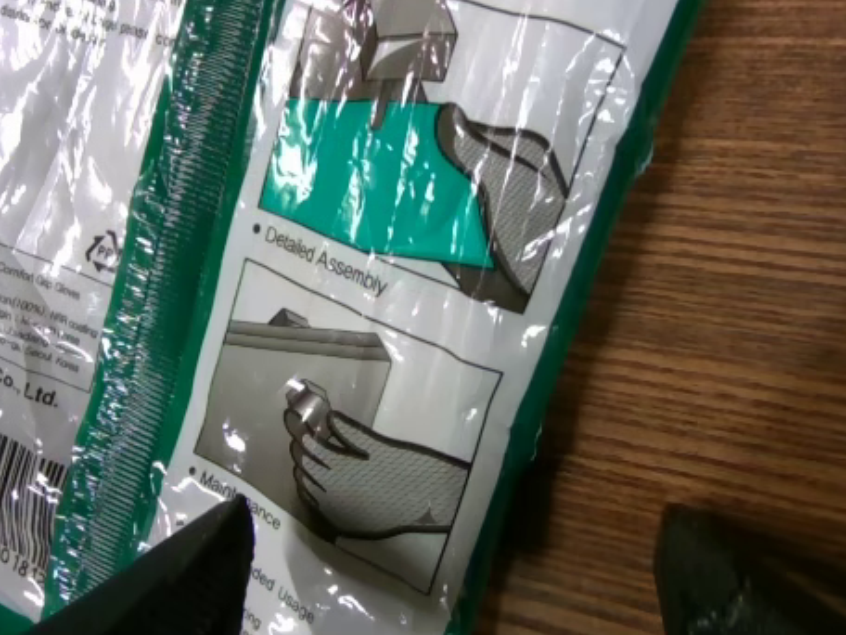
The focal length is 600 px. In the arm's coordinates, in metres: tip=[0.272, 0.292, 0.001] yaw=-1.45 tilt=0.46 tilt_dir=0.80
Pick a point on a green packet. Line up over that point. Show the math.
Green packet: pixel (379, 132)
Where the gripper would land: (453, 531)
Offset right in the picture ≈ -0.012 m
Offset up in the picture ≈ 0.062 m
Picture right, in the arm's axes = (cos(yaw), sin(yaw)) = (cos(-1.45), sin(-1.45)) = (0.121, -0.993)
Picture up, in the arm's axes = (-sin(yaw), cos(yaw)) = (0.993, 0.121)
Move = offset right × picture right + offset up × picture up = -0.012 × (0.121, -0.993) + 0.062 × (0.993, 0.121) = (0.060, 0.019) m
Target = tip + move = (0.272, 0.292) + (0.060, 0.019) = (0.332, 0.311) m
Length of the move = √(0.060² + 0.019²) = 0.063 m
Lined up to begin with (within 0.02 m)? 0.063 ≥ 0.02, so no
